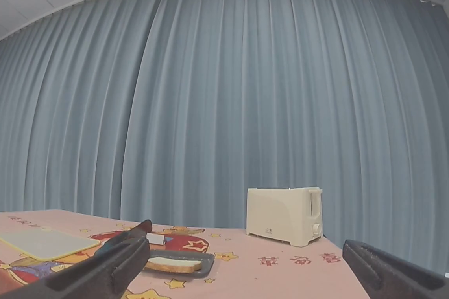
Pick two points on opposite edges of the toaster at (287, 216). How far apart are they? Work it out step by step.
Physical span ~ 23.2 cm
Opposite edges: (246, 216), (322, 216)
Span in the image = 322 - 246 = 76 px
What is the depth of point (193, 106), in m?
1.32
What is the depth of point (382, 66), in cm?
131.5
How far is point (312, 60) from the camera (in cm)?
133.8
